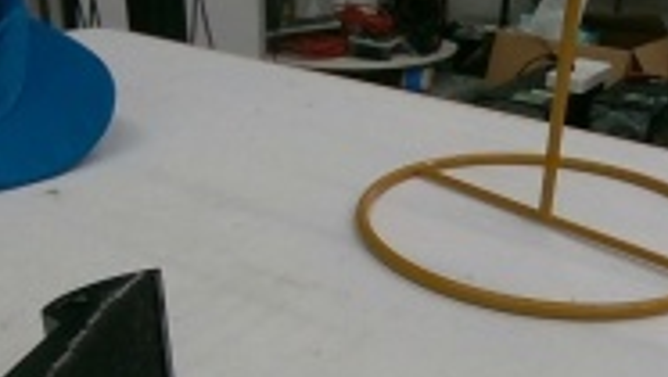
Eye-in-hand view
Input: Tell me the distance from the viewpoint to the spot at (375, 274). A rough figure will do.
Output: Roughly 28 cm.
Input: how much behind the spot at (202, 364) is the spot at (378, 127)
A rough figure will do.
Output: 22 cm.
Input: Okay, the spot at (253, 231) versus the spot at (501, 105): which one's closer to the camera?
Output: The nearer one is the spot at (253, 231).
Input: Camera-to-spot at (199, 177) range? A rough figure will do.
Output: Approximately 37 cm.
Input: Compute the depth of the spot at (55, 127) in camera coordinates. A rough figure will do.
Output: Around 40 cm.
